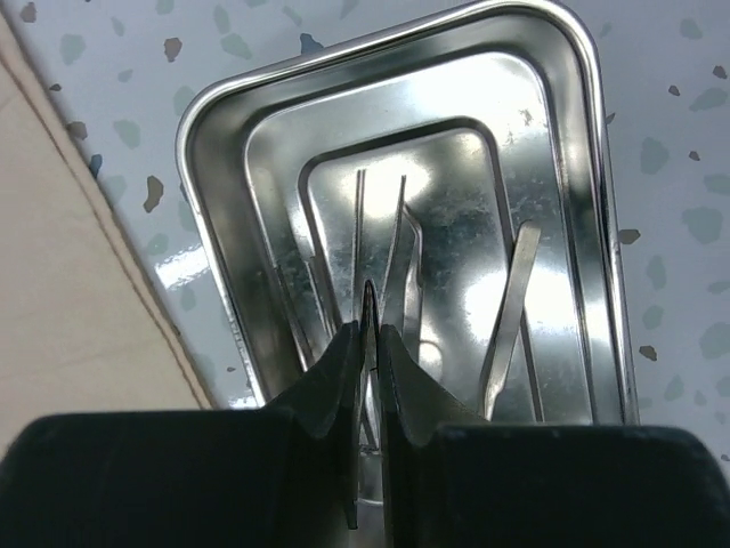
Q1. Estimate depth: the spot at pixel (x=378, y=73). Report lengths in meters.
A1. Roughly 0.194 meters

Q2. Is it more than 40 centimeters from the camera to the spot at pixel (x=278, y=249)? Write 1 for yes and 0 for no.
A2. 0

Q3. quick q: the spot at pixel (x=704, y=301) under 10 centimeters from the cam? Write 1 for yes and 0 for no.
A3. 0

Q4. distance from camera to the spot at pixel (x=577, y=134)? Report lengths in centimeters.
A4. Roughly 17.2 centimeters

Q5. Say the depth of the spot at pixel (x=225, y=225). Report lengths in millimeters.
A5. Roughly 195 millimeters

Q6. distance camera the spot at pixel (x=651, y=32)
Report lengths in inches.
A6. Roughly 7.1 inches

